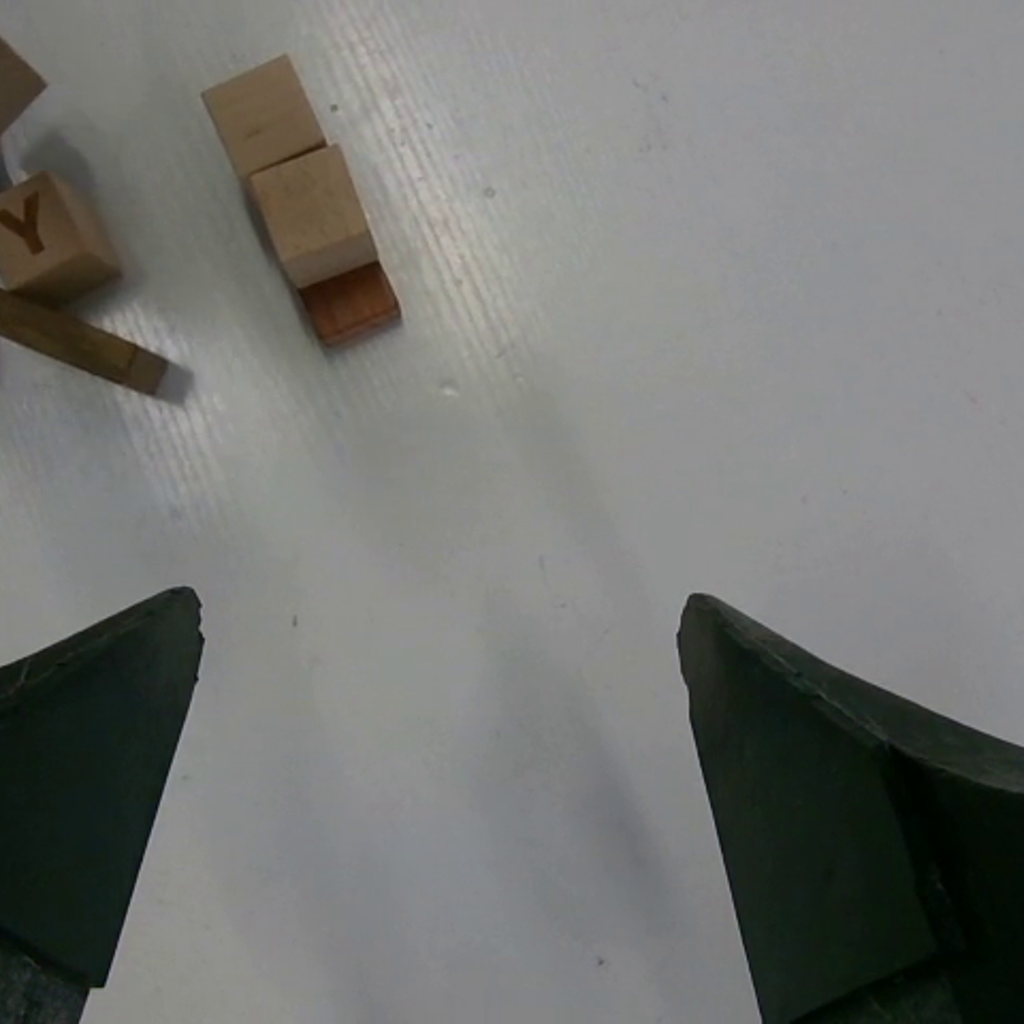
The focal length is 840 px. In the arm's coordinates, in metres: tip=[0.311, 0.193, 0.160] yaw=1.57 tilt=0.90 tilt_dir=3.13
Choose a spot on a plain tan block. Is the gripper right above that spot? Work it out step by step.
Plain tan block: at (263, 116)
Where the gripper would land: (453, 569)
Error right in the picture ≈ -0.057 m
Error up in the picture ≈ 0.141 m
Picture right, in the arm's axes = (cos(yaw), sin(yaw)) = (cos(1.57), sin(1.57)) = (0.001, 1.000)
Picture up, in the arm's axes = (-sin(yaw), cos(yaw)) = (-1.000, 0.001)
Move = error right * picture right + error up * picture up = -0.057 * (0.001, 1.000) + 0.141 * (-1.000, 0.001) = (-0.141, -0.057) m
New position = tip + move = (0.311, 0.193) + (-0.141, -0.057) = (0.170, 0.136) m
Length of the move = sqrt((-0.141)^2 + (-0.057)^2) = 0.152 m
Lined up (within 0.02 m)? 0.152 >= 0.02, so no
